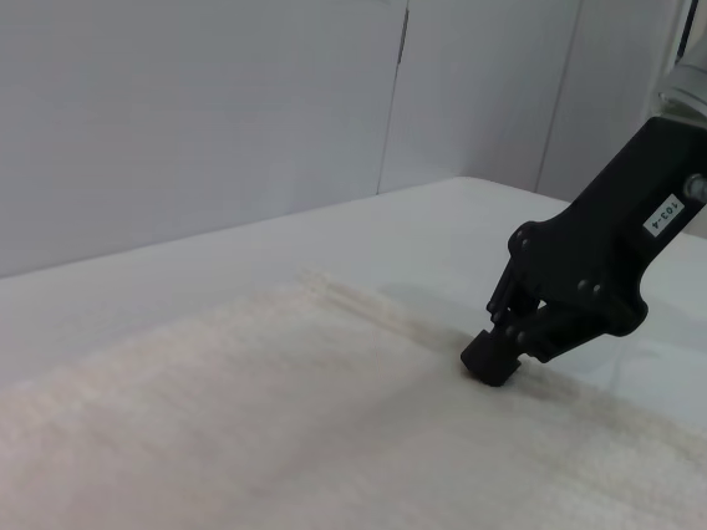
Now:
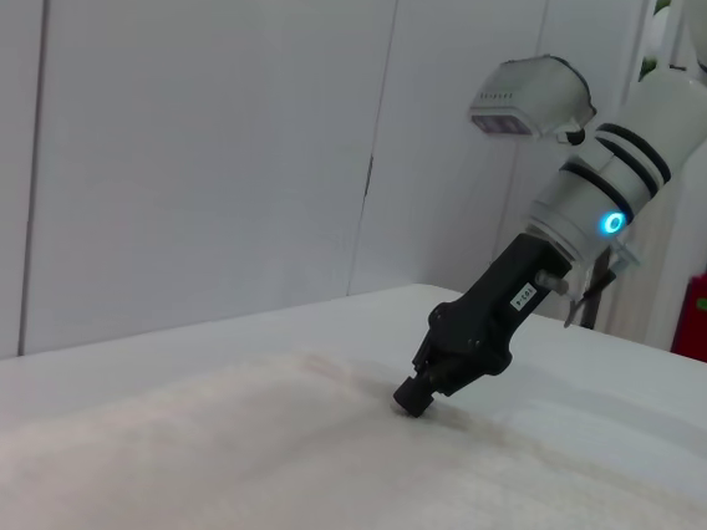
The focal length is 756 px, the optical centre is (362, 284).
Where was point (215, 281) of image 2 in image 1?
[208, 186]
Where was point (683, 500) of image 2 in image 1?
out of view
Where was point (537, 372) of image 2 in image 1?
hidden
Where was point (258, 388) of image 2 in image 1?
[266, 344]
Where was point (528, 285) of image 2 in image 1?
[672, 198]
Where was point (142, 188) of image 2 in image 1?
[91, 57]
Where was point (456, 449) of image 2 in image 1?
[554, 439]
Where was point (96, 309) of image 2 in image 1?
[39, 232]
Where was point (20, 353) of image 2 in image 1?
out of view
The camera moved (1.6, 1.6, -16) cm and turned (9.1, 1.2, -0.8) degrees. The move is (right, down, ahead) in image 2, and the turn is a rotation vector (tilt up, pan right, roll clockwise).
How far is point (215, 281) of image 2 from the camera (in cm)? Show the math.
Match in image 1: (208, 186)
Lens distortion: small
Without the rotation = (208, 186) rotated by (-9.1, -1.2, 0.8) degrees = (193, 304)
Parallax in y = 304 - 281 = 23 px
Pixels from centre = 304 - 284 = 20 px
Depth = (focal length × move down - pixels from centre × move ahead) / parallax = (756 × 1.6 - 20 × (-16)) / 23 = (1209.6 - (-320)) / 23 = 1529.6 / 23 = 66.5 cm
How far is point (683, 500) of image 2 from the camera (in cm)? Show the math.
Match in image 1: out of view, so can't triangulate
Estimated depth ≈ 46.3 cm
